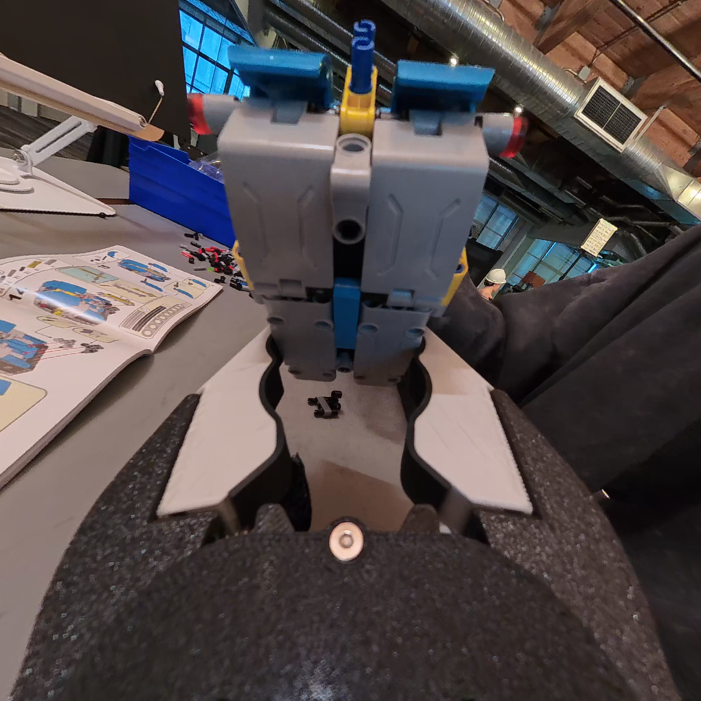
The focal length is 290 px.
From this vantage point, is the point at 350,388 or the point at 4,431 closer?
the point at 4,431

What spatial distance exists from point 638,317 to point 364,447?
28.6 centimetres

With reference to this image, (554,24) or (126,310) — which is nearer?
(126,310)

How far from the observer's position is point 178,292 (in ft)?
1.090

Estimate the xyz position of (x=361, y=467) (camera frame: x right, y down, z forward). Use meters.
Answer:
(0.009, 0.097, 0.244)

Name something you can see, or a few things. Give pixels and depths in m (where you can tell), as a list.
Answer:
- blue bin (178,189): 0.517 m
- dark sleeve (588,360): 0.294 m
- silver duct (530,76): 2.872 m
- grey tabletop (212,364)
- open instruction booklet (87,303): 0.237 m

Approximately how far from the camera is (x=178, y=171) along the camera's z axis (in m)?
0.502

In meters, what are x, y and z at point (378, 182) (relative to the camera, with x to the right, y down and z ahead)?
(0.006, -0.036, 0.063)

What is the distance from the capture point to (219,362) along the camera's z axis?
0.273 meters

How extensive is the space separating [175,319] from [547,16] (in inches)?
186.56

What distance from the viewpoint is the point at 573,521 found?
5.8 cm

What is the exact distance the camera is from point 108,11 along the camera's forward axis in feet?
1.122

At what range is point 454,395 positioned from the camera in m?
0.089

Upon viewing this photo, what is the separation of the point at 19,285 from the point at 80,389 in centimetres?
12.4

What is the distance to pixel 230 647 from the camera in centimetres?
4.0

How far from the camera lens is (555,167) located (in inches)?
180.05

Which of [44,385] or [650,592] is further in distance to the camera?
[650,592]

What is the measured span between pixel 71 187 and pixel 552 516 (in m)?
0.670
